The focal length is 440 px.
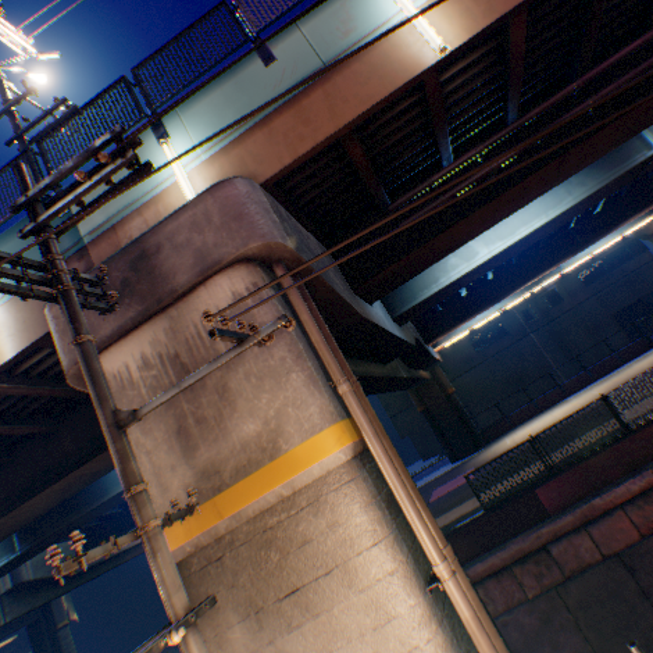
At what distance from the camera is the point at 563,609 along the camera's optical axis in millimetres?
12832

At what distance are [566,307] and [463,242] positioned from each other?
38.0 meters

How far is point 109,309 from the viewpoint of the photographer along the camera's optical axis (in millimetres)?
6381

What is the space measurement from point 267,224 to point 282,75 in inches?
123

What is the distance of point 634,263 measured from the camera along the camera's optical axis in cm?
4127

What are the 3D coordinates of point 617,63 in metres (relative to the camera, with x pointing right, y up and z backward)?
(6.46, 5.86, -8.94)

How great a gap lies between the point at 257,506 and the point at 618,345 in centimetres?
4526

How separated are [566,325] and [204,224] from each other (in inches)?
1811

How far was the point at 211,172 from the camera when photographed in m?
8.09

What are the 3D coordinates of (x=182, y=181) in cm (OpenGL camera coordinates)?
(-260, 268, -809)

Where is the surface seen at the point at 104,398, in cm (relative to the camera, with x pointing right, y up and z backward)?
(-242, -75, -517)

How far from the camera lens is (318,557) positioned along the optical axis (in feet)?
19.7

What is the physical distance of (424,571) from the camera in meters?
6.17

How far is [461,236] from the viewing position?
36.5 feet

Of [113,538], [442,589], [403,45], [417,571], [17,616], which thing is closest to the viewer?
[113,538]

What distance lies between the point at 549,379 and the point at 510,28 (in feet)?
137

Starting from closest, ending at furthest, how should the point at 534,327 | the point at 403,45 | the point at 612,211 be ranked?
the point at 403,45
the point at 612,211
the point at 534,327

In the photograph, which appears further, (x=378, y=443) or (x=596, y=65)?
(x=596, y=65)

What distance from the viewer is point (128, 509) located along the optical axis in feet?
103

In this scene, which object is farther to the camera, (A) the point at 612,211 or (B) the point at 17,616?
(B) the point at 17,616

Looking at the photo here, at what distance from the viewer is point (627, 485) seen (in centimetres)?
1239

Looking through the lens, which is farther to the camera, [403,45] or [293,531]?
[403,45]

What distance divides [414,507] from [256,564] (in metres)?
2.22
